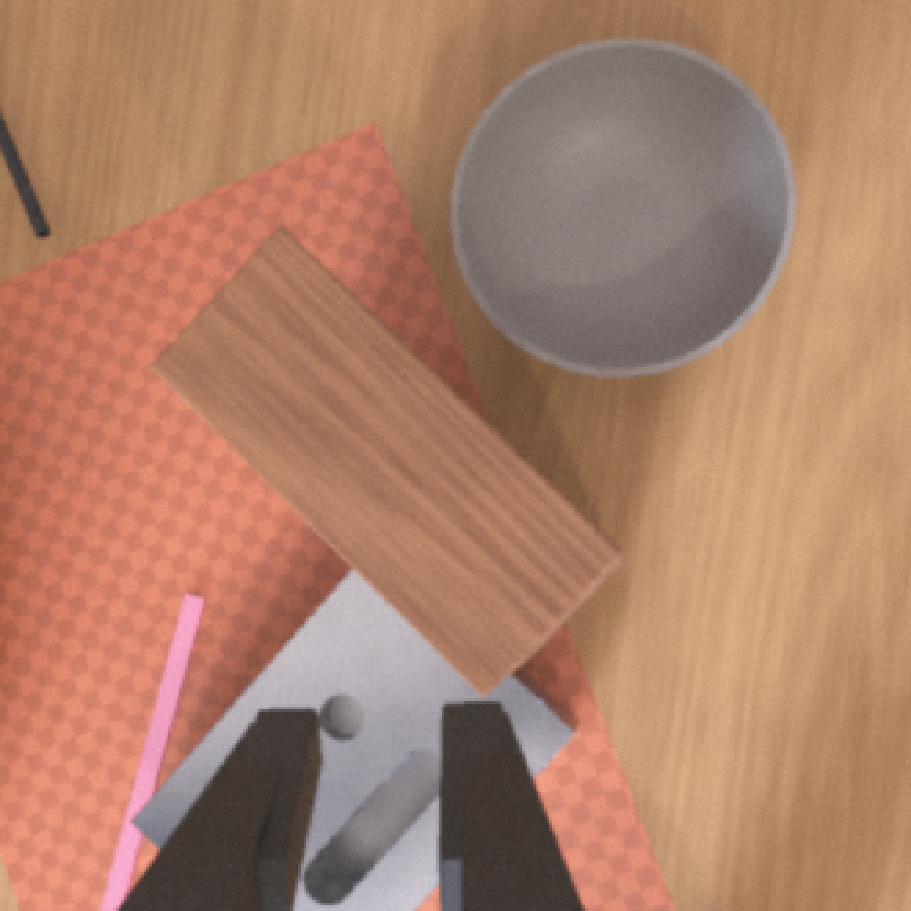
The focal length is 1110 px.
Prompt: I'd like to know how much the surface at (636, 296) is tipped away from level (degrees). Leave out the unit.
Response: 2

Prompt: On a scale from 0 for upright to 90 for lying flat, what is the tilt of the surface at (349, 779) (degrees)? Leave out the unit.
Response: 90

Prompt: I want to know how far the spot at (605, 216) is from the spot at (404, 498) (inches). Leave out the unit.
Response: 8

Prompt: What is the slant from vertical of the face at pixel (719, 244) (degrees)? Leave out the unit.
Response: 53

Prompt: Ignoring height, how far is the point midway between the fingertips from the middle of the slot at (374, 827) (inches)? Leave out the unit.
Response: 4

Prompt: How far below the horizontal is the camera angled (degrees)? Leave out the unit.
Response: 79

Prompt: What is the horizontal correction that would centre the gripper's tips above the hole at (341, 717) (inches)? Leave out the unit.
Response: 3

